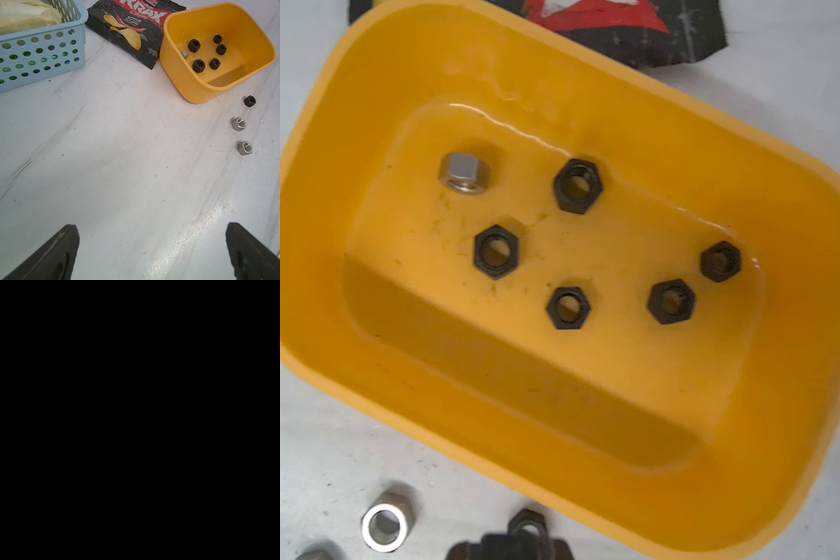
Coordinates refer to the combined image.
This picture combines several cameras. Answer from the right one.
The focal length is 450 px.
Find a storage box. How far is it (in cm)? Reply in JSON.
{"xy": [300, 297], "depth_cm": 21.0}
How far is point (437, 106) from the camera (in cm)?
24.7
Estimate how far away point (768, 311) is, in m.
0.238
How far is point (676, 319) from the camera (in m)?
0.234
